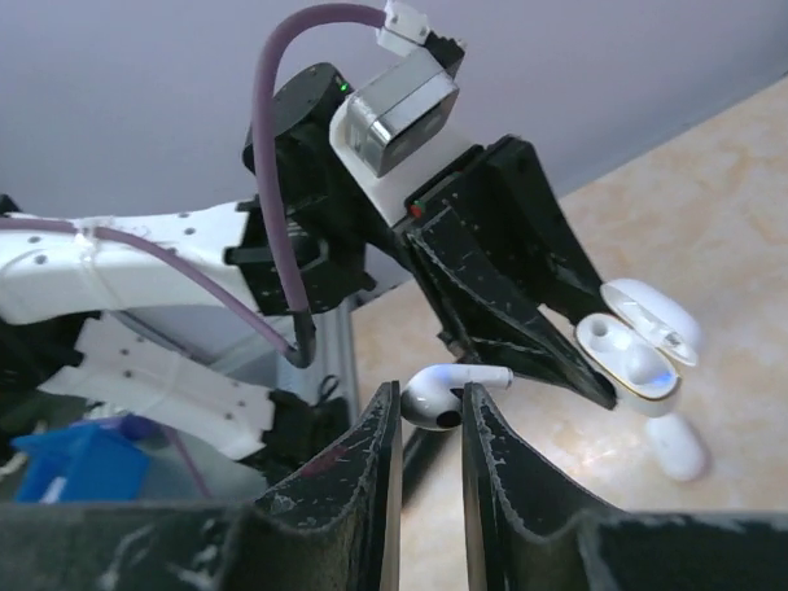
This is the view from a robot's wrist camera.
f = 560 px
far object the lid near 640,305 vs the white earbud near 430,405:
lid
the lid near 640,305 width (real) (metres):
0.019
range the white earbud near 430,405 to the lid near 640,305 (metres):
0.124
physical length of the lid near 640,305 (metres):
0.045
